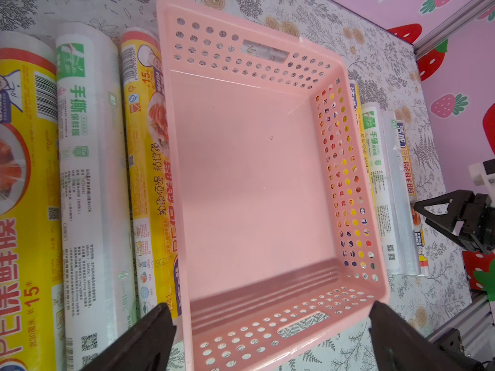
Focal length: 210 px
from the fingertips, is the pink basket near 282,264 under 30 cm away
Yep.
Fingertips: closer than 10 cm to the white plastic wrap roll near 101,316?
Nope.
